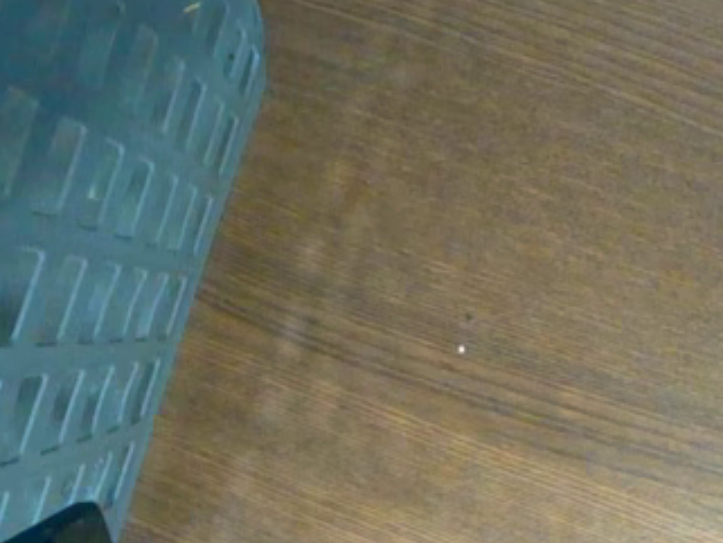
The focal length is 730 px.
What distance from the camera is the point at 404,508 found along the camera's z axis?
0.346 metres

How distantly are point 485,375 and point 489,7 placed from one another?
185 mm

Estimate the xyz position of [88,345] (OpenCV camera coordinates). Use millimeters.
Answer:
(-97, 27, 282)

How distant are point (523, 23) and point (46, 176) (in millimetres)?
240

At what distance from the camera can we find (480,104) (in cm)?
36.2

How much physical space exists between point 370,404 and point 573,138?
0.163 metres

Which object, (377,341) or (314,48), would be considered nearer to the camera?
(377,341)

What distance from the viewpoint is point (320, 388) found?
362mm

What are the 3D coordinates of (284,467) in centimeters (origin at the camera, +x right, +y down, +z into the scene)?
(-3.5, 9.4, 36.1)

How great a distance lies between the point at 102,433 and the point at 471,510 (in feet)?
0.537

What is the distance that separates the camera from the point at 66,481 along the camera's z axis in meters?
0.296

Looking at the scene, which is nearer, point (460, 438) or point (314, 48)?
point (460, 438)

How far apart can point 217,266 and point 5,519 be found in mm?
154

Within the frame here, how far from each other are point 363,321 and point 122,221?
0.413ft

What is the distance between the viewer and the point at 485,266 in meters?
0.351

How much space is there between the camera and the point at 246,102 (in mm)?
366

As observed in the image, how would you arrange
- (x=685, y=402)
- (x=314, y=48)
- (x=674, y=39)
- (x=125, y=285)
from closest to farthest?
1. (x=125, y=285)
2. (x=685, y=402)
3. (x=674, y=39)
4. (x=314, y=48)

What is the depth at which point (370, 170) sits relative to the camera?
37.0cm

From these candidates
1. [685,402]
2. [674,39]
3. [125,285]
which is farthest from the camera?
[674,39]

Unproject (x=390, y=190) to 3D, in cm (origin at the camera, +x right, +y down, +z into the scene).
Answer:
(1.6, -4.0, 36.6)

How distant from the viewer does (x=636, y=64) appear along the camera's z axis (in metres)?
0.348

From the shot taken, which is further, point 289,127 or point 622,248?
point 289,127

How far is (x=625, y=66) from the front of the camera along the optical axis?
1.144 feet
